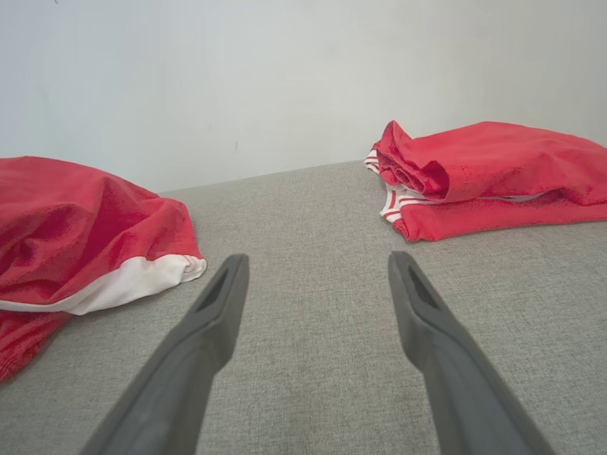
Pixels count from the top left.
Which object, the garment at 29,235 or point 601,306, has more distance to the camera? the garment at 29,235
How far from the camera would you say point 233,218 is? about 13.8in
If I drew a straight line from point 53,114 to the garment at 29,235, how long would it be? about 18.5in
If I'm looking through this camera, how far away is point 53,114? about 23.4in
What depth would a depth sensor at the camera report for point 337,249? about 10.7in
